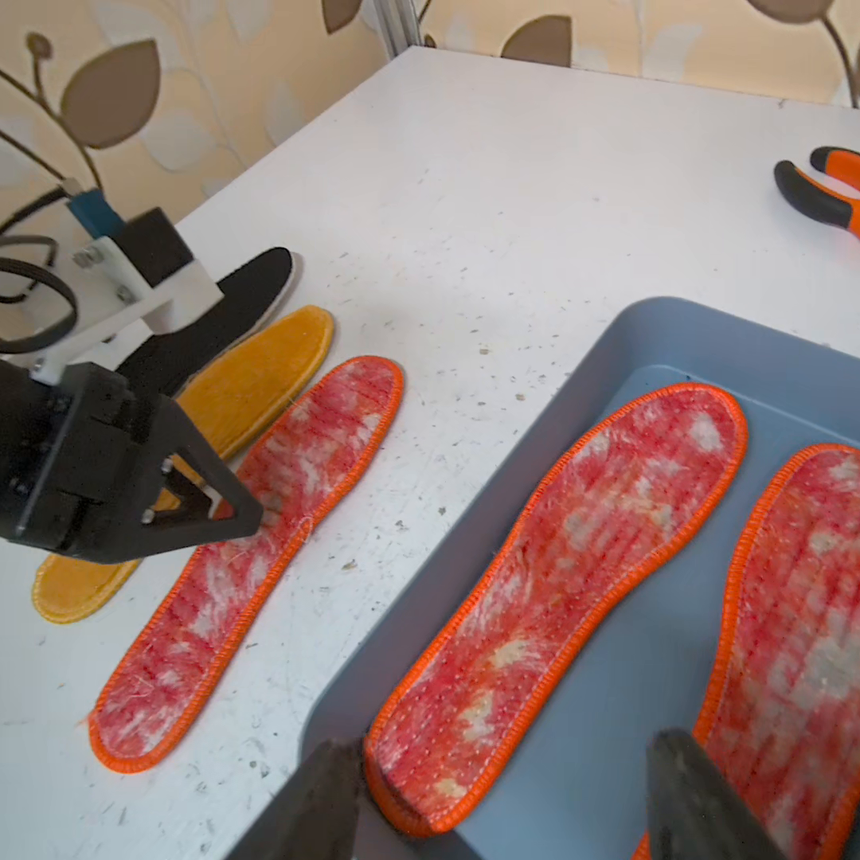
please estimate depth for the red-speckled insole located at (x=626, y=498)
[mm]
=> 256 mm.
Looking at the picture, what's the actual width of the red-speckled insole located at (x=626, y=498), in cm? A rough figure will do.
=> 5 cm.
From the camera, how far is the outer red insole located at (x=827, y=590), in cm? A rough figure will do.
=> 22 cm.
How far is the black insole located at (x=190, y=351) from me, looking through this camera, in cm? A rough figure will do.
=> 40 cm.
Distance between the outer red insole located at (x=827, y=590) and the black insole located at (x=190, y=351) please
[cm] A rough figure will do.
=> 43 cm.
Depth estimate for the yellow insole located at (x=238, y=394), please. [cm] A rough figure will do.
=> 36 cm.
